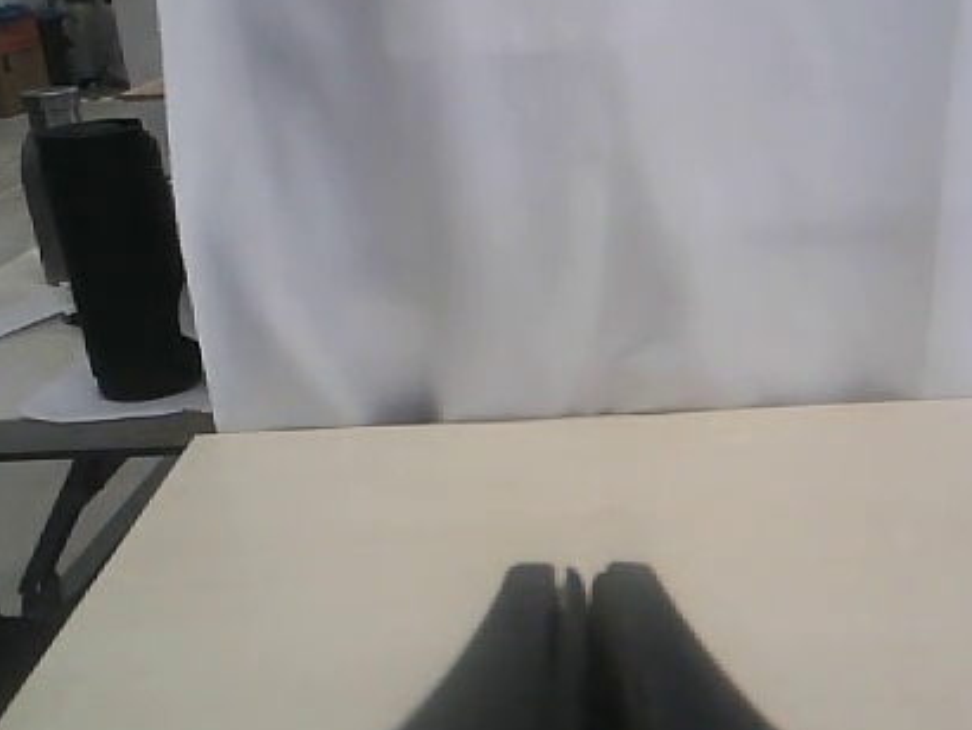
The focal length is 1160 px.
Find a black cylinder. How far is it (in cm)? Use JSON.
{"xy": [103, 169], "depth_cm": 71.6}
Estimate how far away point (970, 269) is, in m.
0.654
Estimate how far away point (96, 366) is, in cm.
77.3
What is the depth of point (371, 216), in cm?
63.1
